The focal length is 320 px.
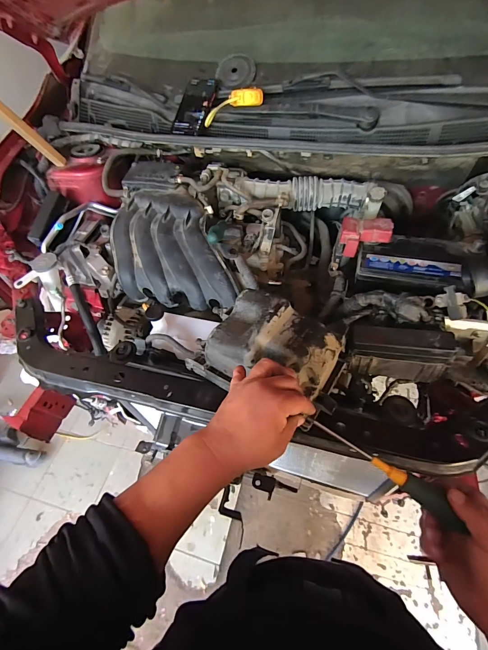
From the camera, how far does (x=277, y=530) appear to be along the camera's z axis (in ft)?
4.328

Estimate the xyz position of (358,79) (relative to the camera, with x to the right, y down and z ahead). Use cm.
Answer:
(25.4, -54.7, 71.5)

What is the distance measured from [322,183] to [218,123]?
0.288 metres

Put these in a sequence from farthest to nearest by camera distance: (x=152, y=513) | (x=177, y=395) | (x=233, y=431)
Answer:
(x=177, y=395) → (x=233, y=431) → (x=152, y=513)

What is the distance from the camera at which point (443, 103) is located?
67.6 centimetres

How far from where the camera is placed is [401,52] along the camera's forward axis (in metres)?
0.726

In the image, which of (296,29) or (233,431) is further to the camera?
(296,29)

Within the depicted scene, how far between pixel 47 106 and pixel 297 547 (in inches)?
69.47

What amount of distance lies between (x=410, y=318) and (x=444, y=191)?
0.636m

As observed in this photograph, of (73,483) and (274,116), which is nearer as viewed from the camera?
(274,116)

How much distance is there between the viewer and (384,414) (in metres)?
0.527

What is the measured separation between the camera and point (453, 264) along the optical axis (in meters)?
0.612

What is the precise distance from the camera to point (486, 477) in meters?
1.329

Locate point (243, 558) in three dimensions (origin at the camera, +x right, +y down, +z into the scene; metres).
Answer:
(0.000, 0.280, 0.386)

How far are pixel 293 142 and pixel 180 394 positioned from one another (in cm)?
56.0

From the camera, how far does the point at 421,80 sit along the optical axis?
2.272ft

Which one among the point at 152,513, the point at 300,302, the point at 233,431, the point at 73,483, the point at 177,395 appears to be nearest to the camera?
the point at 152,513

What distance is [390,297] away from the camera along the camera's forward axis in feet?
1.812

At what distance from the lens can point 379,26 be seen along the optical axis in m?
0.738

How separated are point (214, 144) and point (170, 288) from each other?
1.150 feet

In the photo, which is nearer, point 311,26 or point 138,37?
point 311,26

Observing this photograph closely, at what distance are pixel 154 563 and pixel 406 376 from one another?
1.663 feet

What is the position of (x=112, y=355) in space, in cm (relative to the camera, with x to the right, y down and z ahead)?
(-26.5, 6.2, 64.6)
